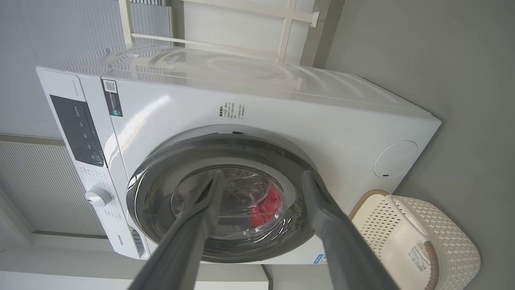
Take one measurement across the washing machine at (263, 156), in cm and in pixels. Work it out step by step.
Physical size: about 75.4 cm
Opposite edges: (67, 149), (413, 162)
Size in the image = sqrt((413 - 67)^2 + (162 - 149)^2) = 346 px
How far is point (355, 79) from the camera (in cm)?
64.7
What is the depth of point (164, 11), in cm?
89.2
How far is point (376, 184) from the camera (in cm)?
48.5
